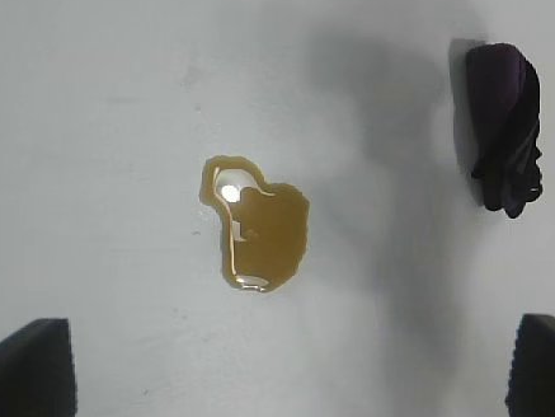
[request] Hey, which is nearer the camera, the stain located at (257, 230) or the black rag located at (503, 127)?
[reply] stain
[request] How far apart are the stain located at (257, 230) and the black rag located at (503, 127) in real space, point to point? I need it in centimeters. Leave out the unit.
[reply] 17.2
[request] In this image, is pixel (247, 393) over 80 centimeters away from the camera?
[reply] no
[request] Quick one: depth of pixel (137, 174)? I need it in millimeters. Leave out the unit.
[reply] 295
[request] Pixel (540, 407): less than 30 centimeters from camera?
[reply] yes
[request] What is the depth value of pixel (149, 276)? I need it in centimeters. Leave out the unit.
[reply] 30.7
